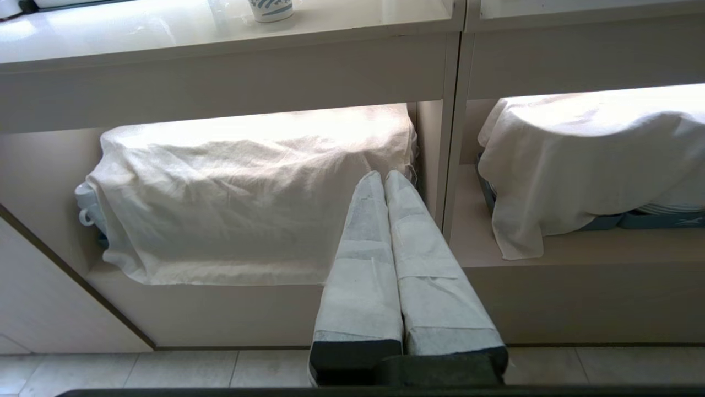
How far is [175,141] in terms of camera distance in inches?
32.35

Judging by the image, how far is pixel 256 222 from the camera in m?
0.786

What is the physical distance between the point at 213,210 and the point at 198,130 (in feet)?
0.647

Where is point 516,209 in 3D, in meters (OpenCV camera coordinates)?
(0.344, 0.016, 0.755)

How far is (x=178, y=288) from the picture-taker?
850 mm

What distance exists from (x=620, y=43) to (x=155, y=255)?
0.938 meters

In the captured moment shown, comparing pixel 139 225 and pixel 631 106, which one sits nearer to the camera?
pixel 631 106

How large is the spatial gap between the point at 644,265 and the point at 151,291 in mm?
1106

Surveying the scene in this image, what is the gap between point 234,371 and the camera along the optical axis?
1058 millimetres

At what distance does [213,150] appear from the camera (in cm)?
80.6

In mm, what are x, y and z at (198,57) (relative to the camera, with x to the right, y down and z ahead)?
(-196, -183, 450)

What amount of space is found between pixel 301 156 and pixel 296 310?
399mm

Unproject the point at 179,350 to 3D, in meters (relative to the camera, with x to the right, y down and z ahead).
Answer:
(-0.545, 0.465, 1.113)

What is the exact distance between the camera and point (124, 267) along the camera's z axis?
0.836 m

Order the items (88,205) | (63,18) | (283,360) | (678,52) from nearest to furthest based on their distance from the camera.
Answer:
(678,52) < (63,18) < (88,205) < (283,360)

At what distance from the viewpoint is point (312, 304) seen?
877mm

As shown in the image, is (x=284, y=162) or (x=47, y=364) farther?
(x=47, y=364)

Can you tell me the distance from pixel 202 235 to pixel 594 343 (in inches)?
42.37

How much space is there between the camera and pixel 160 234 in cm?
82.7

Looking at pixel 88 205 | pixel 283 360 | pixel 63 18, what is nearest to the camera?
pixel 63 18

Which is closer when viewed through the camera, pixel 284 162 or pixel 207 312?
pixel 284 162

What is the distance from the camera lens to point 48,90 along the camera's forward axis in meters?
0.491

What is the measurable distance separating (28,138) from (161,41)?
48.5 cm
